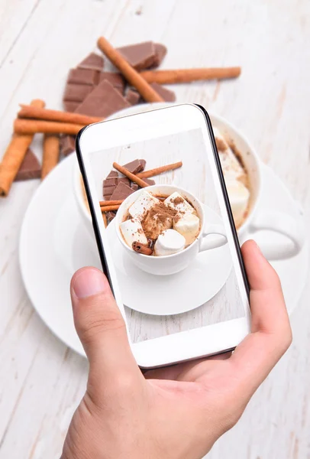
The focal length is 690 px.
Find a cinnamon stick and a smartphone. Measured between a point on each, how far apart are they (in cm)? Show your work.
Cinnamon stick: at (190, 74), depth ≈ 47.4 cm
Smartphone: at (166, 232), depth ≈ 30.6 cm
Difference in the image plane ≈ 10.9 cm
Depth difference = 47.4 − 30.6 = 16.8 cm
Distance = √(difference in the image plane² + depth difference²) = √(10.9² + 16.8²) = 20.0 cm
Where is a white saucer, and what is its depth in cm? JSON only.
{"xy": [74, 249], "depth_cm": 40.8}
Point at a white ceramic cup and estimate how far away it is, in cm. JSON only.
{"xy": [256, 187], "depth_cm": 38.1}
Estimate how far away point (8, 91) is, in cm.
47.2
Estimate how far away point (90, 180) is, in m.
0.313
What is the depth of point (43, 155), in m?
0.447
